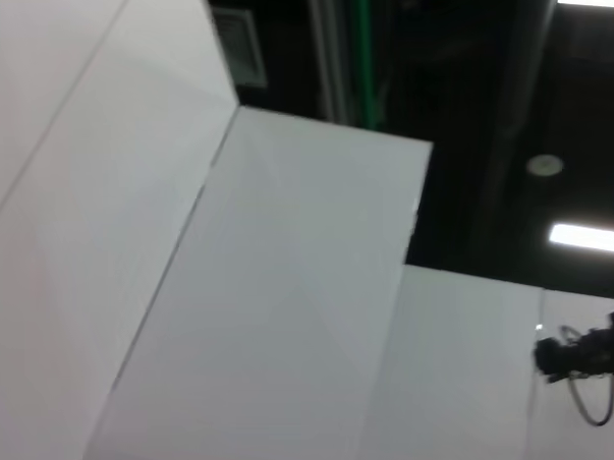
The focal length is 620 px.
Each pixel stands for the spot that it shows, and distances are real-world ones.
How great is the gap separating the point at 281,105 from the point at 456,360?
9.685ft

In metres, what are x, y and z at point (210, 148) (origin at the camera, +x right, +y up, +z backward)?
(-0.195, 0.165, -1.251)

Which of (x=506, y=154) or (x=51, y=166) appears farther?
(x=506, y=154)

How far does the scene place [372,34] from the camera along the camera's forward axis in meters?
3.742

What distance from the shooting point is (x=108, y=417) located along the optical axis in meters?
0.998

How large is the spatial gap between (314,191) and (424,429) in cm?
57.8

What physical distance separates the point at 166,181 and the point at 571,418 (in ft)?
3.196

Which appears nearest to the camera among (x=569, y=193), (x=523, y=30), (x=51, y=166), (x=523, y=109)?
(x=51, y=166)

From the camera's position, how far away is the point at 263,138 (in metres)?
1.297

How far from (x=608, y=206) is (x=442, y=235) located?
3.925 ft

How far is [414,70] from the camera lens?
396.4cm

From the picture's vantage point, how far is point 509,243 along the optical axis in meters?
4.827

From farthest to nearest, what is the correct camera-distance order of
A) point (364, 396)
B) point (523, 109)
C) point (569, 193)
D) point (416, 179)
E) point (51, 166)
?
point (569, 193)
point (523, 109)
point (416, 179)
point (364, 396)
point (51, 166)

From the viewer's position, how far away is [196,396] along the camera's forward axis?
1.010 metres

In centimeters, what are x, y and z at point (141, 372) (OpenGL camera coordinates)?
(-27.7, -23.9, -103.7)

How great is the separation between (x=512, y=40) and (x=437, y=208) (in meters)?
1.736

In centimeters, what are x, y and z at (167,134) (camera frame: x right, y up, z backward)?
(-23.8, 16.3, -106.3)

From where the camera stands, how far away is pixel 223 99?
127.8cm

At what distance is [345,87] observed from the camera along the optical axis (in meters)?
3.888

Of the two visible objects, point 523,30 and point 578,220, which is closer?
point 523,30

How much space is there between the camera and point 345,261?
1121 mm

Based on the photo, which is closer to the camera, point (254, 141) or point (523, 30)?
point (254, 141)

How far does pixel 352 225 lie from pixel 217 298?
0.284 m
